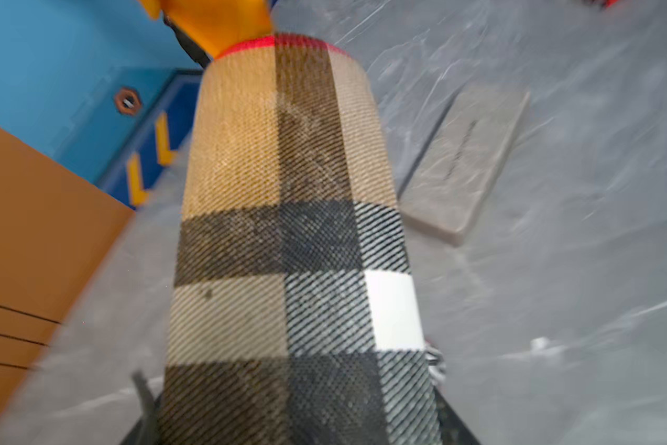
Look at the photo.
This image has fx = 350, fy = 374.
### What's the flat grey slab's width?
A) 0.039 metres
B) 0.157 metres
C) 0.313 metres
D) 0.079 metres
D) 0.079 metres

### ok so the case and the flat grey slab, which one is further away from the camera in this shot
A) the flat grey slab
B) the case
A) the flat grey slab

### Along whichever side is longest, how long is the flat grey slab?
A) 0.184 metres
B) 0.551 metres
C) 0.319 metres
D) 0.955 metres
A) 0.184 metres

